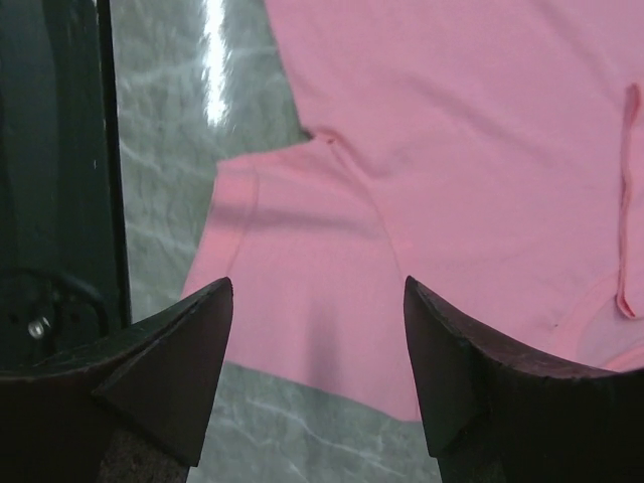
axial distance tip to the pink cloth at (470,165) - 132 millimeters
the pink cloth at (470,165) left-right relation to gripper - right
